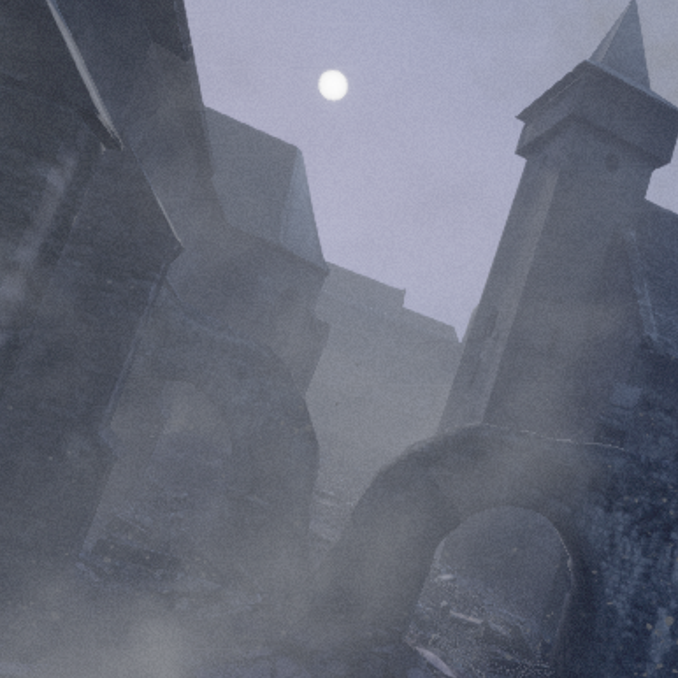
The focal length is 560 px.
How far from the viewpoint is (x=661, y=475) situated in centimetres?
955

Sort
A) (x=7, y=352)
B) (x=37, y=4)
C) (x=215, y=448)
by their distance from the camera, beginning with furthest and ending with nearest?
(x=215, y=448), (x=7, y=352), (x=37, y=4)

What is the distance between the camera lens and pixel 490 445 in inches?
369

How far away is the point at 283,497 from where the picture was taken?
10248 mm

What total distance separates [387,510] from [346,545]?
32.4 inches

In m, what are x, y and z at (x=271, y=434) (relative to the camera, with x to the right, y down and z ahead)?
(-1.11, 1.64, 10.29)

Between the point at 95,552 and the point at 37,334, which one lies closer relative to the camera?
the point at 37,334

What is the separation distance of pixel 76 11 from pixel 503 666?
36.1 feet

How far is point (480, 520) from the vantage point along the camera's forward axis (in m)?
15.6

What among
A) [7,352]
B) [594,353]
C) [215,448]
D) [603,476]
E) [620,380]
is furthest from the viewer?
[215,448]

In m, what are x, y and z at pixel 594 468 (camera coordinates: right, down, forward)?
(4.46, 2.22, 9.44)

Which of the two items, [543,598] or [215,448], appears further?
[215,448]

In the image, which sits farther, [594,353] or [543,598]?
[594,353]

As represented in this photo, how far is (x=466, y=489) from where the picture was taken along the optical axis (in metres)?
9.31

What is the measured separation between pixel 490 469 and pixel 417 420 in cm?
2713

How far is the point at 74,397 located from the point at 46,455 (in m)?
0.74

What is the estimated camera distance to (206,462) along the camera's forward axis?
16.5 metres

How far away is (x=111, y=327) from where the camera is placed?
746 centimetres

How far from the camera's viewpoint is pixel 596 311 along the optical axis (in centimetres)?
1618

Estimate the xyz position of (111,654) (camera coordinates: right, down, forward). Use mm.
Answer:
(-2486, 3510, 7031)

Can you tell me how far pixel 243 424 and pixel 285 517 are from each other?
1.77m

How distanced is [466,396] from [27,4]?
1576 cm

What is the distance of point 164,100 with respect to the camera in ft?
27.9
